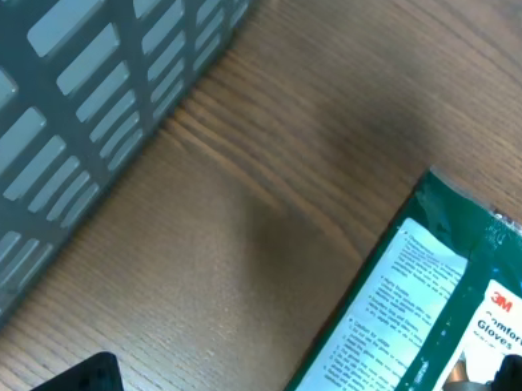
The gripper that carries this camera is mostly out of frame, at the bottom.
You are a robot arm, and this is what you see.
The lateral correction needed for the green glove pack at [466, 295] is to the right.
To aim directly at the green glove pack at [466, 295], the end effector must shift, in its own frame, down.
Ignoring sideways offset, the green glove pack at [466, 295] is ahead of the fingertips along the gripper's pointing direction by 6 inches.
